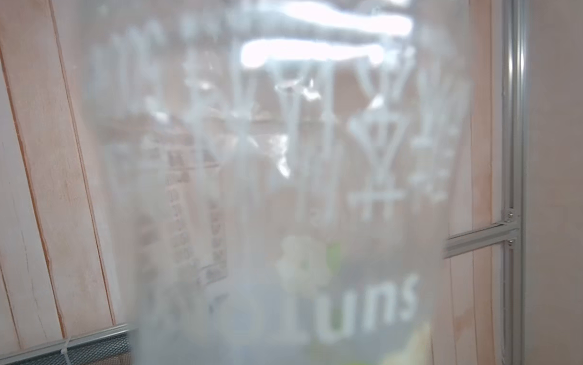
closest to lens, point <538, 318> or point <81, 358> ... Point <81, 358>.
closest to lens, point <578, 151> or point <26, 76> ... Point <26, 76>.
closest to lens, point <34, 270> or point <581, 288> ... Point <34, 270>.
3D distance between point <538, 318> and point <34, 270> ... 100.2 centimeters.
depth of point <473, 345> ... 75.8 centimeters.
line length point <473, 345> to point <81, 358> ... 81.9 centimeters.
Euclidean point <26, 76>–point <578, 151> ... 94.6 centimeters.
